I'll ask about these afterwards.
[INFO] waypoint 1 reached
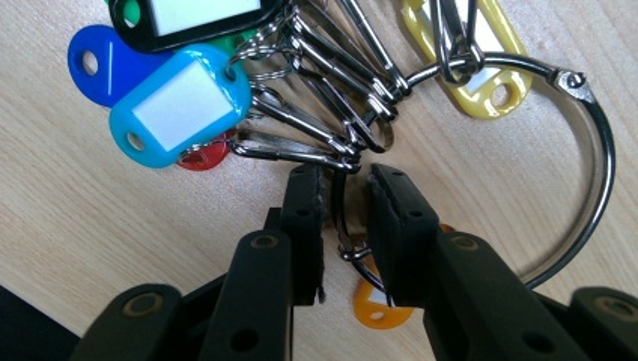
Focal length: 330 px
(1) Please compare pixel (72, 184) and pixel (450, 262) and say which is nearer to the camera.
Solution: pixel (450, 262)
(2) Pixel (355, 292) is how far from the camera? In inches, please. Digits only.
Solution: 4.8
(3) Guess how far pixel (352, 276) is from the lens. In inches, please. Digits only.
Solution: 4.7
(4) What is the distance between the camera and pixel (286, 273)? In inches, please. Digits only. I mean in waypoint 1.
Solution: 2.4
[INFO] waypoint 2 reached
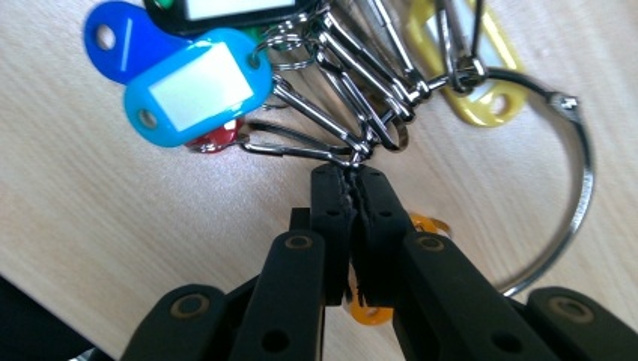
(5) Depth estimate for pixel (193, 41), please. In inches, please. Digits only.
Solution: 3.4
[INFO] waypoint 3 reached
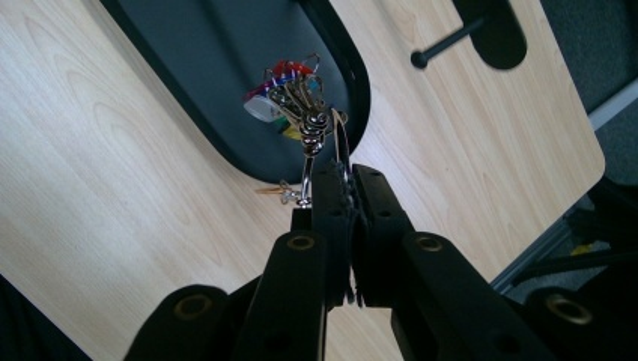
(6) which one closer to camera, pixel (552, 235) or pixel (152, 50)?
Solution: pixel (152, 50)
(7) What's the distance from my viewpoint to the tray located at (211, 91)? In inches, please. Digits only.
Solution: 11.4
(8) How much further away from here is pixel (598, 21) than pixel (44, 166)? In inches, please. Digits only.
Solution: 36.7
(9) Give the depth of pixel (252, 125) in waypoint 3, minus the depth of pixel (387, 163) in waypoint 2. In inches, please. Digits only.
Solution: 7.6
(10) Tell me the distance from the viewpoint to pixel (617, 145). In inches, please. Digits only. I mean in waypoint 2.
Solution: 4.4
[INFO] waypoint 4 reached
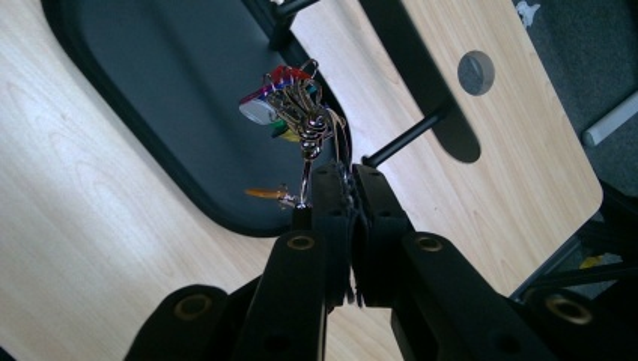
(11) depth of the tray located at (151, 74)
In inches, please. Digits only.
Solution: 11.0
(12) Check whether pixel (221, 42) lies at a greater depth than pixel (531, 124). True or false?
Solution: false
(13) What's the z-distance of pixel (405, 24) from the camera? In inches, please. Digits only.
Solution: 5.0
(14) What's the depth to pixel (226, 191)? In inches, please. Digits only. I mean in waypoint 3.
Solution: 11.9
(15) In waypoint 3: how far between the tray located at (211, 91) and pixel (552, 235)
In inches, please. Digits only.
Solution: 57.4
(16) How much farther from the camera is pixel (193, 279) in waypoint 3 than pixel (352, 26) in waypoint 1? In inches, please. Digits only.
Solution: 8.4
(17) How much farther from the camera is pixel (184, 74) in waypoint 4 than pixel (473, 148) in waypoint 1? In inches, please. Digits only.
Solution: 7.2
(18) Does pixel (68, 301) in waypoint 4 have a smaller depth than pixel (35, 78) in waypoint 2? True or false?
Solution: false
